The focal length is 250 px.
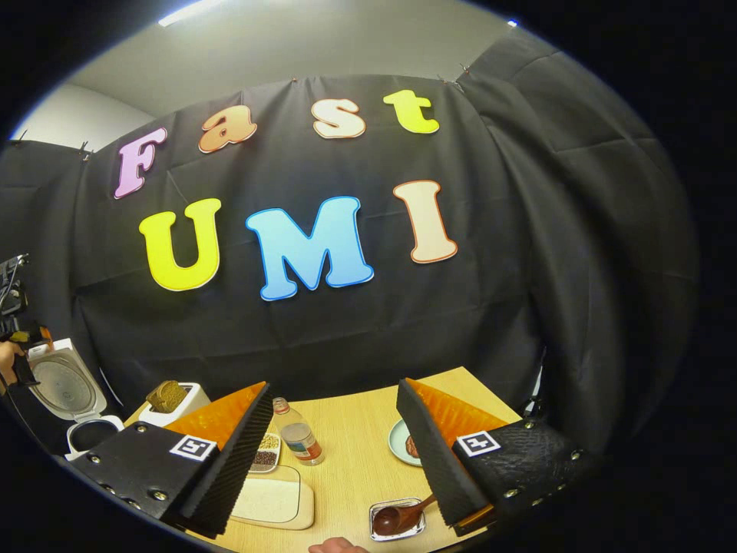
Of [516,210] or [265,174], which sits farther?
[516,210]

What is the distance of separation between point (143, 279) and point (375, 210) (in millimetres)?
817

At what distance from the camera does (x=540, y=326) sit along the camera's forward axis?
0.718m

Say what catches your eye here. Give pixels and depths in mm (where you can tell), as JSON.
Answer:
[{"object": "plate", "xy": [400, 444], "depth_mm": 402}, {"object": "small bottle", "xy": [300, 442], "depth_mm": 339}, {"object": "white rice cooker", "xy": [84, 430]}, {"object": "lid", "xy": [66, 386]}, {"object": "wooden table", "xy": [354, 461], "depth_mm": 375}, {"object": "small metal tray", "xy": [377, 530]}]

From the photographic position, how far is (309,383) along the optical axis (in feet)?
2.326

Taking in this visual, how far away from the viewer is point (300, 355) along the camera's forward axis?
70.0cm

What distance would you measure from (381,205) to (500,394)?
0.899m

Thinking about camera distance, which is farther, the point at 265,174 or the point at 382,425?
the point at 265,174

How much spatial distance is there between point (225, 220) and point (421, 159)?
694mm

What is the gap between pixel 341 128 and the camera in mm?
719

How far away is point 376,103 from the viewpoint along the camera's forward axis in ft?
2.434

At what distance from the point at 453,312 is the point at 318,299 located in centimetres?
43.5

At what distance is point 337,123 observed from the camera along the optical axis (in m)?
0.715

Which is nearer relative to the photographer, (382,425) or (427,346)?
(382,425)

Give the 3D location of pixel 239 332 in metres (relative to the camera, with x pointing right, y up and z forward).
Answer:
(-0.386, -0.194, 0.659)

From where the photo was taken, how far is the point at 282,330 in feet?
2.255

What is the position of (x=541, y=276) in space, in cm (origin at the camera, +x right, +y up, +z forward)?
(60.4, 0.2, 69.8)

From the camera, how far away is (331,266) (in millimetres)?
714
